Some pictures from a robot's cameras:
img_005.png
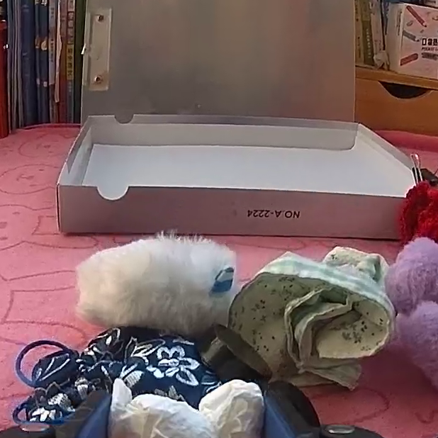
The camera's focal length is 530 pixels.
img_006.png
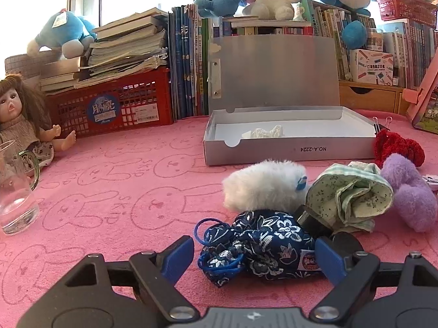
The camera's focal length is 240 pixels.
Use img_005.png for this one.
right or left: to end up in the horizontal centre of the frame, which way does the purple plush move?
Left
